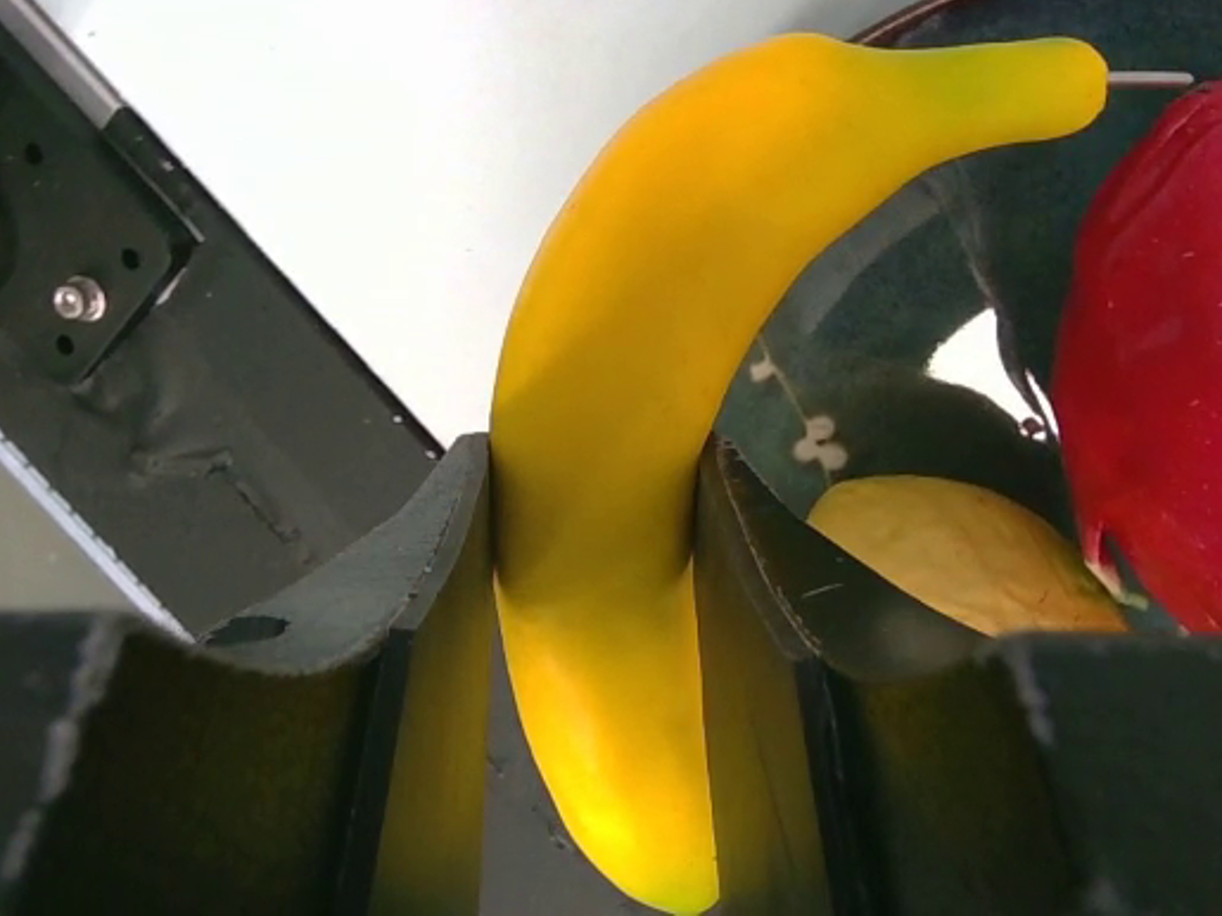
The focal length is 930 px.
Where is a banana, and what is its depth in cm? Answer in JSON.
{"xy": [769, 150], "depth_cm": 12.9}
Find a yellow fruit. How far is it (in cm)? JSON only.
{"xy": [947, 542], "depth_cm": 17.8}
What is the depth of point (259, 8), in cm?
24.3
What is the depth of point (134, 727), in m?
0.039
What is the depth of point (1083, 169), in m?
0.190
